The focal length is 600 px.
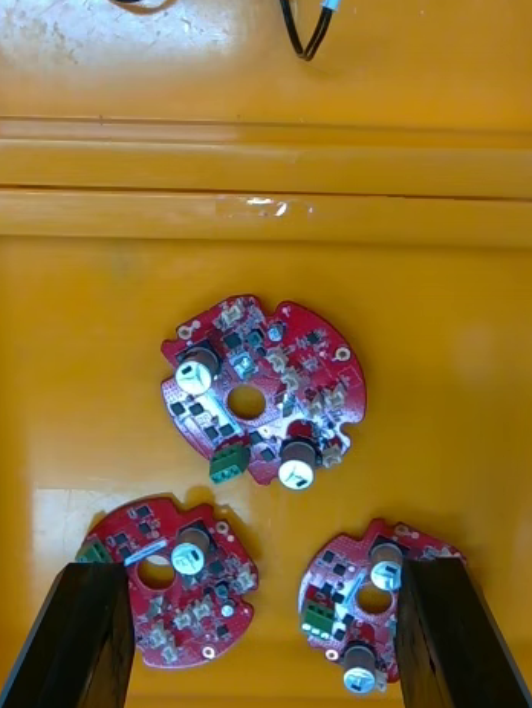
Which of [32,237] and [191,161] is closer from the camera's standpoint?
[191,161]

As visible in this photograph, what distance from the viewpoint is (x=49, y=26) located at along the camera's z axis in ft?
0.737

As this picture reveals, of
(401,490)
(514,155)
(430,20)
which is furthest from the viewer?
(401,490)

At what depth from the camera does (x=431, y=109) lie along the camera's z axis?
0.235 meters

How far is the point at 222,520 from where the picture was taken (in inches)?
12.07

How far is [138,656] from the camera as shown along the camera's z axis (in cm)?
34.1

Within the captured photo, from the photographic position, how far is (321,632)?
12.35 inches

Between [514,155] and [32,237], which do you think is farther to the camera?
[32,237]

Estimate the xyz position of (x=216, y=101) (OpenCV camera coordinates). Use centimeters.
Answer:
(-2.0, -10.2, 23.5)

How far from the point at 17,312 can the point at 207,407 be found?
0.095 m

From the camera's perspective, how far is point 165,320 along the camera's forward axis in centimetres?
26.7

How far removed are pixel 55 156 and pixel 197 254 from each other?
84 mm

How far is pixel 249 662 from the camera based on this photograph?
343 millimetres

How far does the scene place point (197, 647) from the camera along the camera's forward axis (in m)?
0.318

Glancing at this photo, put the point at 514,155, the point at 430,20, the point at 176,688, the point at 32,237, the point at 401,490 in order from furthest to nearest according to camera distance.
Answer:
the point at 176,688 → the point at 401,490 → the point at 32,237 → the point at 430,20 → the point at 514,155

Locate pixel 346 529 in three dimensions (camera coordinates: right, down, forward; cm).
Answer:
(4.0, 8.7, 30.9)

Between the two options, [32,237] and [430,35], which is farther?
[32,237]

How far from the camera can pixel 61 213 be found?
189 mm

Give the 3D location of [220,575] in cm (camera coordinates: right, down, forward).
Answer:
(-2.2, 10.8, 30.5)

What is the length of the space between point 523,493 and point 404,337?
0.105 metres

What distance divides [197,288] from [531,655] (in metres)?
0.270

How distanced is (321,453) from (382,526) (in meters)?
0.057

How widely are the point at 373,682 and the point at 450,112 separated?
10.79 inches
